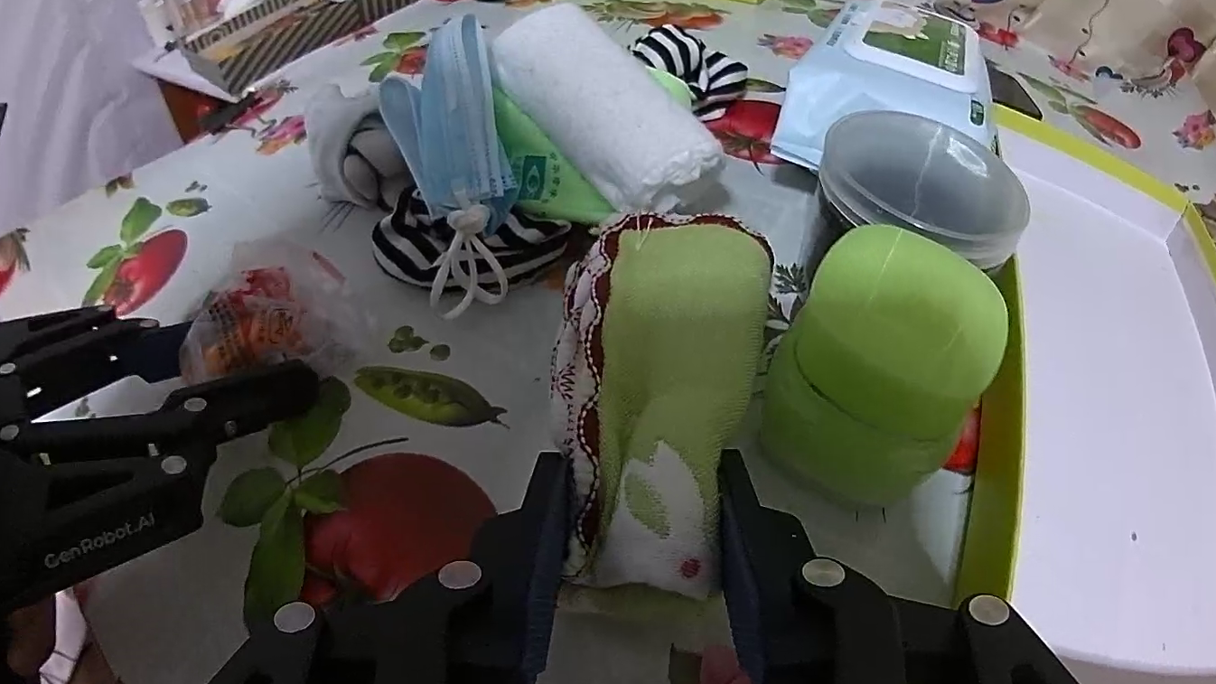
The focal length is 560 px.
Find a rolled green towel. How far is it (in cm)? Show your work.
Position in the image: (681, 361)
Opposite edges: (551, 384), (742, 416)
Size in pixels = √((742 - 551)² + (416 - 384)²) = 194 px
Real size ≈ 4.7 cm
Distance from the camera = focal length · real size / size in pixels = 560 · 4.7 / 194 = 13.6 cm
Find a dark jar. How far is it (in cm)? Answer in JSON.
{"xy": [916, 199], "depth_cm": 14.0}
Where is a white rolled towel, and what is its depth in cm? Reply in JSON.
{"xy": [609, 126], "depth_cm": 17.9}
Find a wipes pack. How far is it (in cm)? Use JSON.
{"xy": [898, 72], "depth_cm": 19.4}
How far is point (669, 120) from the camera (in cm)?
17.8
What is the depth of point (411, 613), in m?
0.067
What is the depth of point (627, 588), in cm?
11.1
